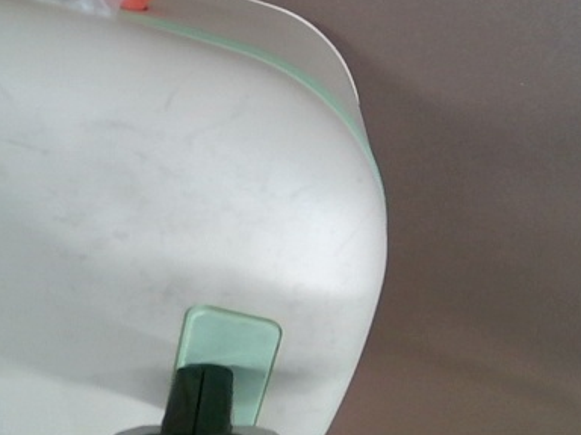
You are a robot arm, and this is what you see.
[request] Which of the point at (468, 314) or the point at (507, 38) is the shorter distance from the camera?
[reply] the point at (507, 38)
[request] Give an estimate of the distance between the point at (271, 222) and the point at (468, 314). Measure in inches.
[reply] 10.0 in
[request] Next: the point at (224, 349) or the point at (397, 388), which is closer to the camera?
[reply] the point at (224, 349)
